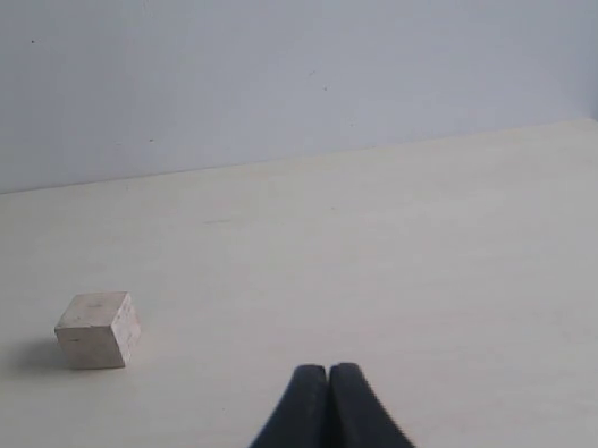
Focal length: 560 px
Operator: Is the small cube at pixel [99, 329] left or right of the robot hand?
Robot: Should be left.
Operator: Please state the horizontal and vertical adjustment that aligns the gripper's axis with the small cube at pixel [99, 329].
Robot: Move the gripper 14.6 centimeters to the left and 10.7 centimeters down.
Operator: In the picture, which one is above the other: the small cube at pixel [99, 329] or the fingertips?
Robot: In the picture, the small cube at pixel [99, 329] is above the fingertips.
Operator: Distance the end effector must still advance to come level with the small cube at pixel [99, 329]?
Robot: 23.3 centimeters from the fingertips.
